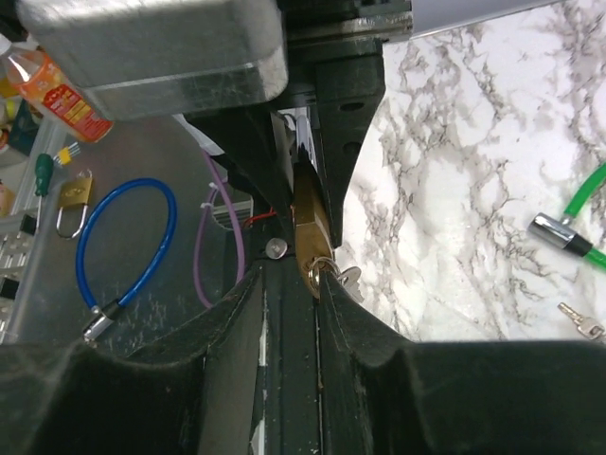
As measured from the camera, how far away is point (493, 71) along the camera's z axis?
0.509 meters

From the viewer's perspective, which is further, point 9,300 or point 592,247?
point 9,300

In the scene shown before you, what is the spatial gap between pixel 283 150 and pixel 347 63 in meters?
0.065

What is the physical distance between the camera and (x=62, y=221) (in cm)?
63.5

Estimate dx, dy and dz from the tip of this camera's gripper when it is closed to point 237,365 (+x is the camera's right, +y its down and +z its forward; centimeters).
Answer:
(-1.0, 1.2, -6.4)

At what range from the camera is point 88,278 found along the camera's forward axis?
1.869 ft

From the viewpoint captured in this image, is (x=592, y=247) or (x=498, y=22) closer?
(x=592, y=247)

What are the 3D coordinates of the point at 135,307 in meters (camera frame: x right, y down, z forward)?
(-0.240, 0.111, 0.524)

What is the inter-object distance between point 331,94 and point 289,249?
1.247 ft

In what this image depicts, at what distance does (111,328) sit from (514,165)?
1.892 feet

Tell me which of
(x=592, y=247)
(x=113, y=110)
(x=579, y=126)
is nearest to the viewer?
(x=113, y=110)

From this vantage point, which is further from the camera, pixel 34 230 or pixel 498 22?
pixel 34 230

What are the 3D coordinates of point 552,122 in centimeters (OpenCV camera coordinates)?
(30.5, -13.2, 45.4)

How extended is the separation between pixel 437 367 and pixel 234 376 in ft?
0.201

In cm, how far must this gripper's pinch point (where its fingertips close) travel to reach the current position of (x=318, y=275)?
2.4

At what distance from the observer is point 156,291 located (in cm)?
52.4

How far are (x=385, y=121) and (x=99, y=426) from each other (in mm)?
538

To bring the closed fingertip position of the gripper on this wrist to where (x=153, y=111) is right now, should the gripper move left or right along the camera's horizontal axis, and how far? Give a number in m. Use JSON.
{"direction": "left", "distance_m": 0.024}

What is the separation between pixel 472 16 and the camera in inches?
22.98

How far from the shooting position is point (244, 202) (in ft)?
1.770

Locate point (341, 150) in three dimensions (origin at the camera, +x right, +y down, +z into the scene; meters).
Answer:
(0.014, -0.032, 0.150)

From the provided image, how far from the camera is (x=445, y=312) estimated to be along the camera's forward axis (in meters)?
0.403

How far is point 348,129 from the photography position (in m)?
0.136

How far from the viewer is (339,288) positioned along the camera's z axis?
0.118 m

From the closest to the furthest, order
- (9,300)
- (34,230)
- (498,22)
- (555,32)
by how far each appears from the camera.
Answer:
1. (555,32)
2. (498,22)
3. (9,300)
4. (34,230)

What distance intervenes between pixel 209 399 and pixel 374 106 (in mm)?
99

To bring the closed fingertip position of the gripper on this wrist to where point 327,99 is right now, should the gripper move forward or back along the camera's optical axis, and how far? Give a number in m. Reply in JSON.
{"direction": "back", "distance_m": 0.035}
